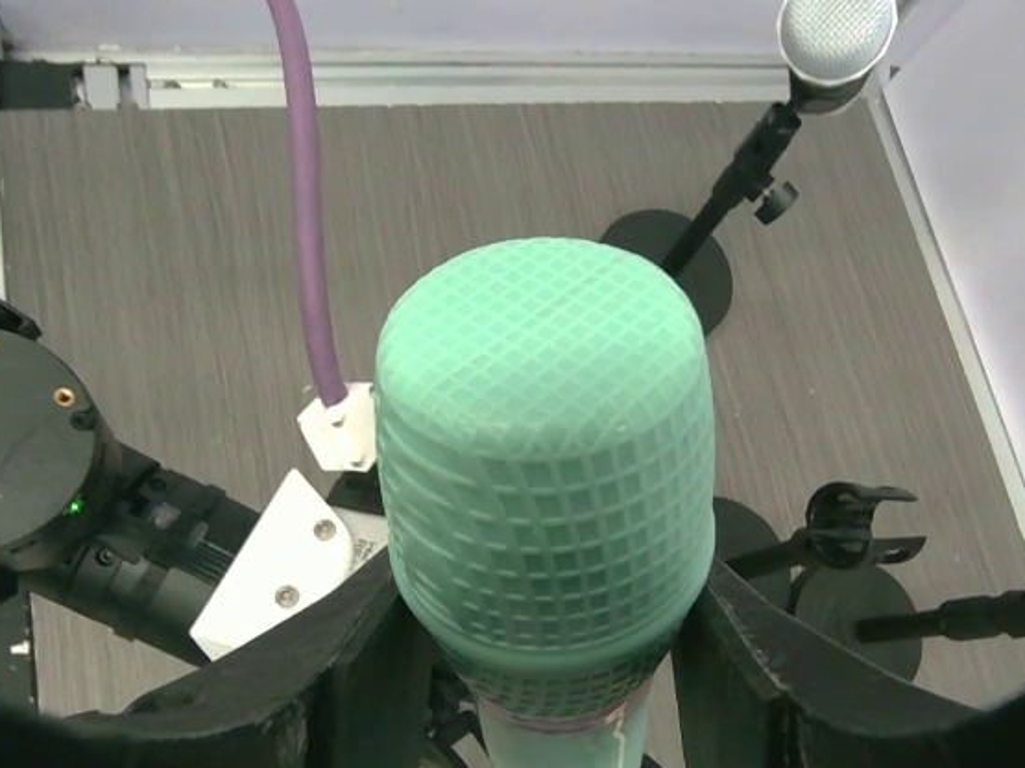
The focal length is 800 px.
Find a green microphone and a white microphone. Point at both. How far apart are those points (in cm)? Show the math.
Green microphone: pixel (543, 370), depth ≈ 8.4 cm
White microphone: pixel (817, 50), depth ≈ 33.4 cm
Difference in the image plane ≈ 19.3 cm
Depth difference = 33.4 − 8.4 = 25.0 cm
Total distance = √(difference in the image plane² + depth difference²) = √(19.3² + 25.0²) = 31.6 cm
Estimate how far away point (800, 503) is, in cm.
60.0
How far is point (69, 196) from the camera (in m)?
0.52
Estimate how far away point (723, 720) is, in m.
0.09
